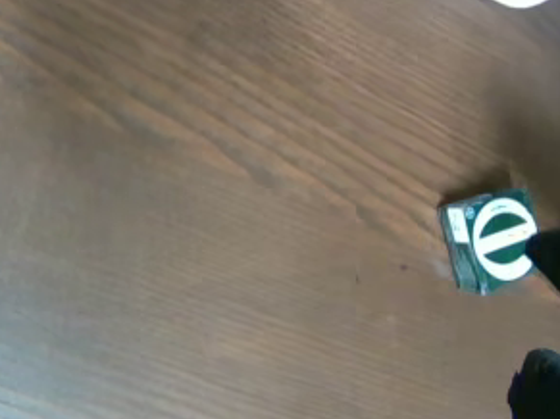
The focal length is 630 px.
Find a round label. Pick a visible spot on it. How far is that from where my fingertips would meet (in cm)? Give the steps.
Where the fingertips would meet: at (200, 388), depth ≈ 9.5 cm
Round label: at (503, 225), depth ≈ 43.5 cm
Forward = object depth - fingertip depth = 43.5 - 9.5 = 34.0 cm
Right of the fingertips ≈ 20.8 cm
Down from the fingertips ≈ 0.7 cm
Straight-line distance = sqrt(forward^2 + right^2 + down^2) = sqrt(34.0^2 + 20.8^2 + 0.7^2) = 39.9 cm
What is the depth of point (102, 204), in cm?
37.0
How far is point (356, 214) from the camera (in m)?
0.426
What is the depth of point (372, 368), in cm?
42.0
